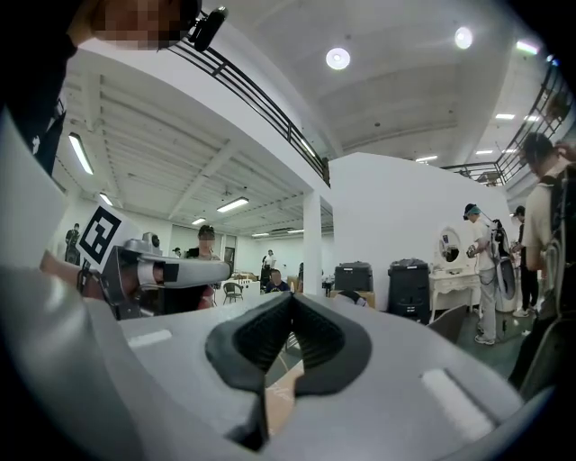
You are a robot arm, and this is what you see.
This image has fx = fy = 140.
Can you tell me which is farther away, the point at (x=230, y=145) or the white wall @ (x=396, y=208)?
white wall @ (x=396, y=208)
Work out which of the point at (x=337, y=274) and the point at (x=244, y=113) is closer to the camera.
point at (x=244, y=113)
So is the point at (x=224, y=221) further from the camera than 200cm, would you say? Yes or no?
Yes
